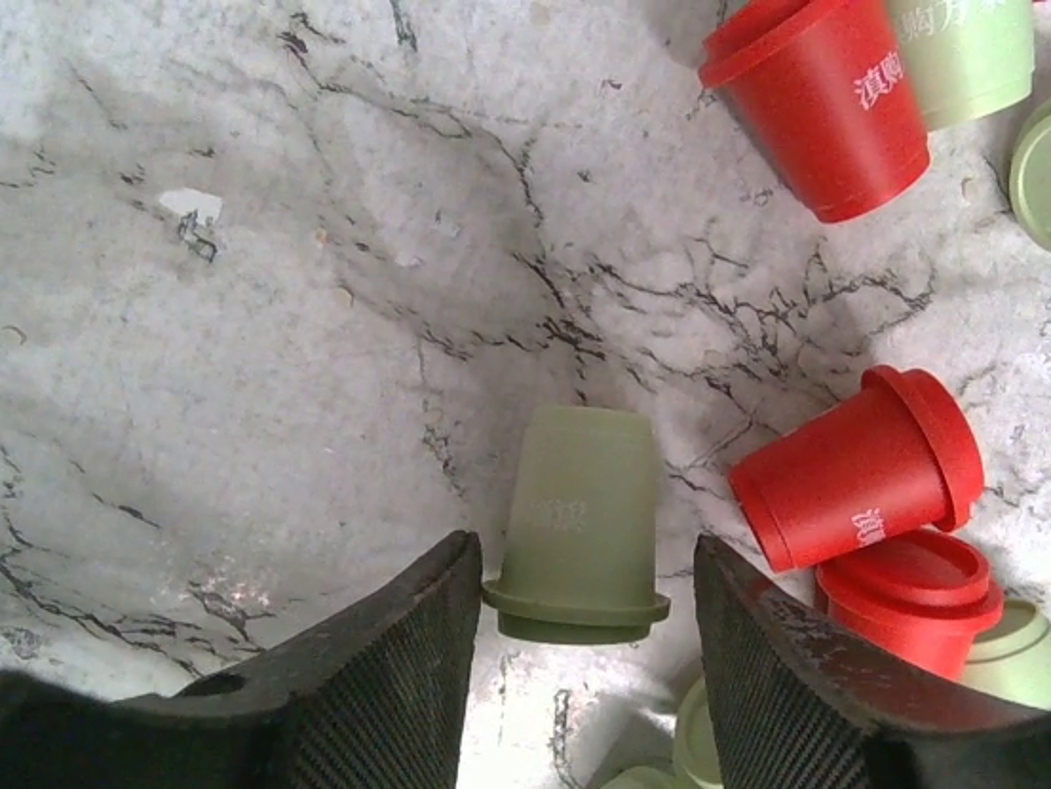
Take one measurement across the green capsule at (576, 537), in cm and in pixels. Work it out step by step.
Real size ≈ 4.1 cm
Edge pixels: (576, 405), (576, 643)
Size in pixels = 643 - 405 = 238 px
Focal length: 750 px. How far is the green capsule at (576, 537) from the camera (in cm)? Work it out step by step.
Depth = focal length * real size / size in pixels = 750 * 4.1 / 238 = 12.9 cm
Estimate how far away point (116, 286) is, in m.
0.141
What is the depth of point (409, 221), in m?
0.148
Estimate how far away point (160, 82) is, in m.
0.137
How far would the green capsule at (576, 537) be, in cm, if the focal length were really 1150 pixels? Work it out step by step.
Depth = focal length * real size / size in pixels = 1150 * 4.1 / 238 = 19.8 cm
